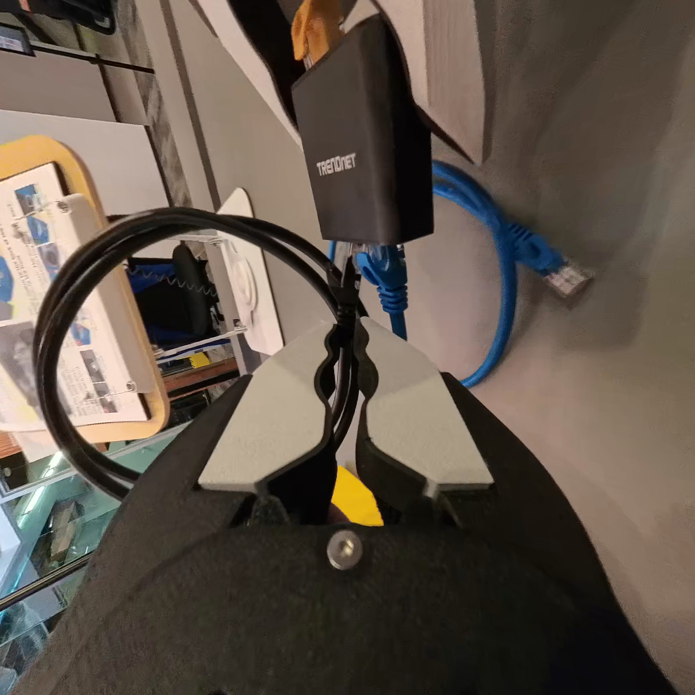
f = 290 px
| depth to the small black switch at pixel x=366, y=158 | 0.083 m |
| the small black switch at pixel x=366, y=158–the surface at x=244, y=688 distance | 0.109 m |
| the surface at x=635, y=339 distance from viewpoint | 0.112 m |
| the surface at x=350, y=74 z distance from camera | 0.076 m |
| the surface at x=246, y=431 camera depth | 0.075 m |
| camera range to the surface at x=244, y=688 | 0.036 m |
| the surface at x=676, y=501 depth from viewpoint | 0.116 m |
